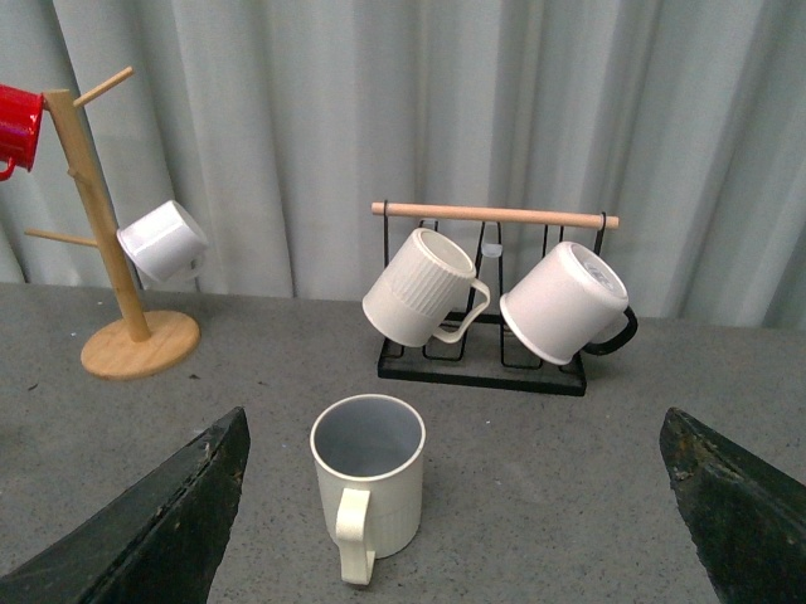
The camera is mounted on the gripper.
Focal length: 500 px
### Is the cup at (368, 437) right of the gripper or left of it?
left

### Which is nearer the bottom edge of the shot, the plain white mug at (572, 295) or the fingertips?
The fingertips

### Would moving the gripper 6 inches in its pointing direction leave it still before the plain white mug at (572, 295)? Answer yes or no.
Yes

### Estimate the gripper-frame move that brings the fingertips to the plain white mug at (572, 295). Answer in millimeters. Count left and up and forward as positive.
(-142, -145, 319)

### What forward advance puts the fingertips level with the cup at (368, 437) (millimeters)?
221

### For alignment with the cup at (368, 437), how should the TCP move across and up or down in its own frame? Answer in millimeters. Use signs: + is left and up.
(37, -221)

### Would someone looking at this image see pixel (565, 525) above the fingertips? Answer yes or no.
No

